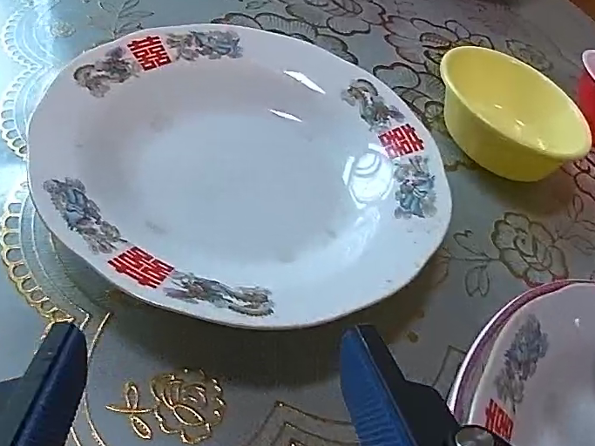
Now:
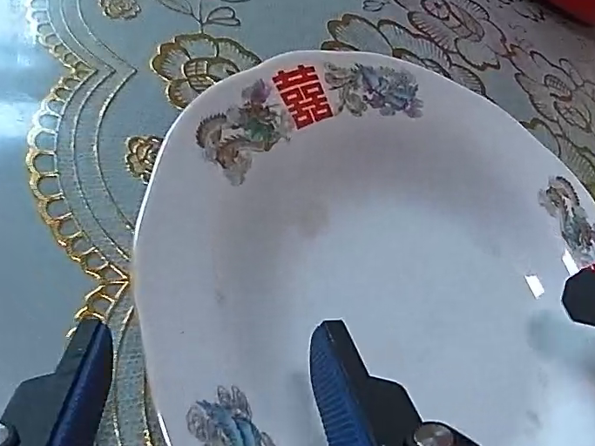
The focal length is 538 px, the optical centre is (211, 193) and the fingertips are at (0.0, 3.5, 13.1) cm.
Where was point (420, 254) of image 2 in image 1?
[242, 140]
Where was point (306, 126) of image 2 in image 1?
[150, 69]
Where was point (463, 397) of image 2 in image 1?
[273, 225]
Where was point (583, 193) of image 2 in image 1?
[385, 89]
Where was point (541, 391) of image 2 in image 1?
[342, 218]
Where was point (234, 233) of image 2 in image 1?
[96, 122]
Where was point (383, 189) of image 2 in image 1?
[213, 103]
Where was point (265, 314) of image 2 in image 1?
[124, 175]
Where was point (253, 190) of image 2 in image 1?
[113, 105]
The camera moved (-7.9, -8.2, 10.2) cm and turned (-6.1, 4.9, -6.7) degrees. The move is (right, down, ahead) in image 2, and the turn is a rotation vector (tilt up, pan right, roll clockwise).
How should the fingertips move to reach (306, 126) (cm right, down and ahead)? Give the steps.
Same point in image 1: (150, 69)
Lens distortion: small
Without the rotation = (150, 69) rotated by (6.1, -4.9, 6.7) degrees = (119, -4)
Shift in x = 119 - 306 = -187 px
Pixels from centre = 119 - 211 = -92 px
Depth = (focal length × move right - pixels from centre × move ahead) / shift = (538 × (-7.9) - (-92) × 10.2) / (-187) = (-4250.2 - (-938.4)) / (-187) = -3311.8 / (-187) = 17.7 cm
Right of the camera = (x - centre x) × depth / focal length = (306 - 211) × 17.7 / 538 = 3.1 cm
Down from the camera = (y - centre y) × depth / focal length = (126 - 193) × 17.7 / 538 = -2.2 cm
Offset = (right, down, depth) - fingertips = (3.1, -2.2, 17.7) - (0.0, 3.5, 13.1) = (3.1, -5.7, 4.6) cm
If I closed now, would that point be between the fingertips? no
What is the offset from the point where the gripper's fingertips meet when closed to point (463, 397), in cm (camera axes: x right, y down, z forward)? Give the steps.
Same point in image 1: (273, 225)
Lens distortion: too large to triangulate
Depth ≈ 15.6 cm
Right of the camera ≈ 8.4 cm
Down from the camera ≈ 6.8 cm
Offset = (right, down, depth) - fingertips = (8.4, 6.8, 15.6) - (0.0, 3.5, 13.1) = (8.4, 3.3, 2.5) cm
If I closed now, would that point be between the fingertips? no
